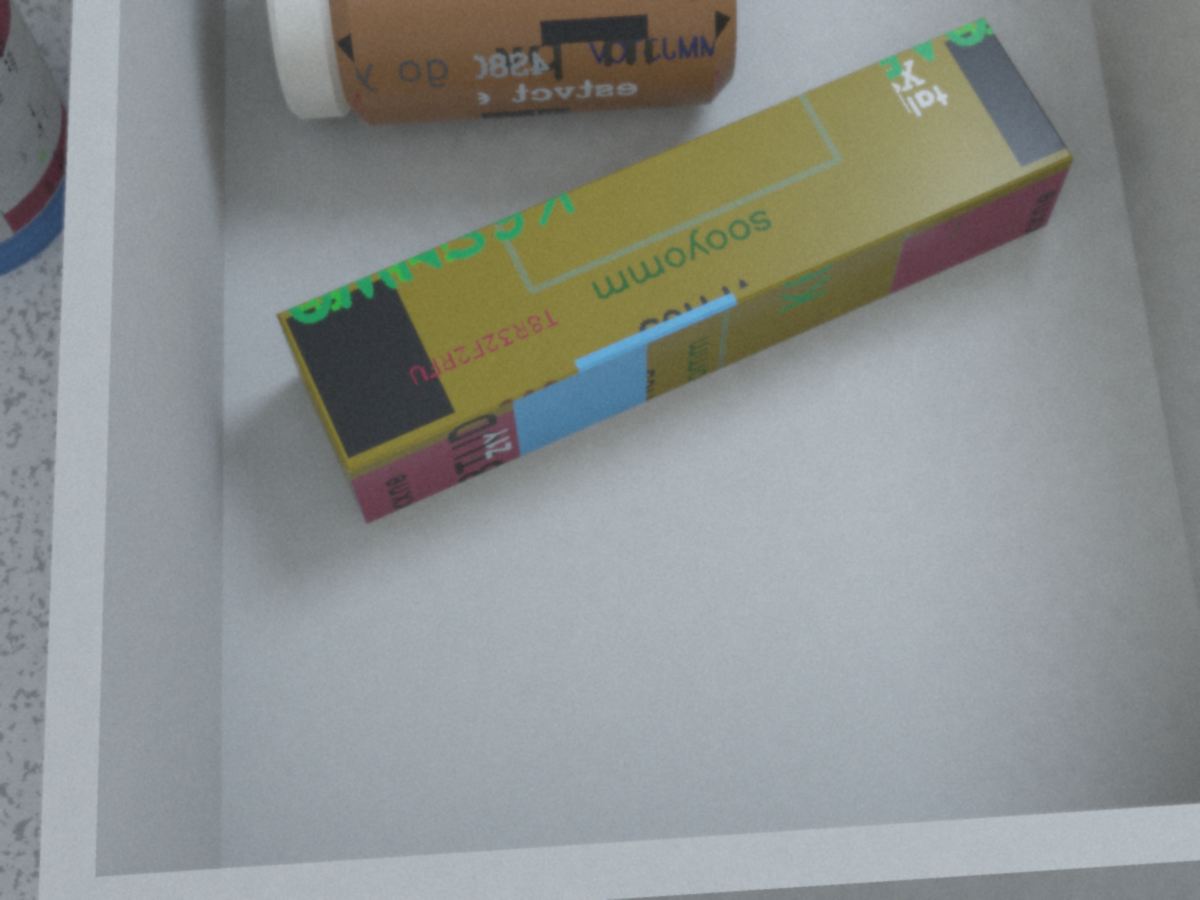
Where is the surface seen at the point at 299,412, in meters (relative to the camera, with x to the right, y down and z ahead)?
(-0.077, -0.010, 0.520)

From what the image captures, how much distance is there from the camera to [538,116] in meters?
0.55

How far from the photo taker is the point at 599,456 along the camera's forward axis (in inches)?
20.25

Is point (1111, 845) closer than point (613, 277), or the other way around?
point (1111, 845)

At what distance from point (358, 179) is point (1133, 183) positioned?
8.08 inches

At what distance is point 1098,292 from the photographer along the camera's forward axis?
0.53 meters

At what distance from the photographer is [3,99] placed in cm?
48.8

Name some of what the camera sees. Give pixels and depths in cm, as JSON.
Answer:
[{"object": "box", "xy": [674, 267], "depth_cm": 49.2}]

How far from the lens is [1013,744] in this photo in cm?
48.5

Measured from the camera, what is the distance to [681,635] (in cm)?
49.7

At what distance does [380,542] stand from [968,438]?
0.496 feet

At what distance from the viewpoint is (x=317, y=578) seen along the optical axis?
50.4 centimetres

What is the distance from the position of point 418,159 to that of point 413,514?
102mm

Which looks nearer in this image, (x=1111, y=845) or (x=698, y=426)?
(x=1111, y=845)

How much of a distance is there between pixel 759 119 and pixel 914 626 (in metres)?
0.13

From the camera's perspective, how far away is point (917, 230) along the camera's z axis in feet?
1.64

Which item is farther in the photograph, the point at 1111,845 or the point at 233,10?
the point at 233,10

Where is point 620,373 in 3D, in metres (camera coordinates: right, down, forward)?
(0.005, -0.019, 0.495)
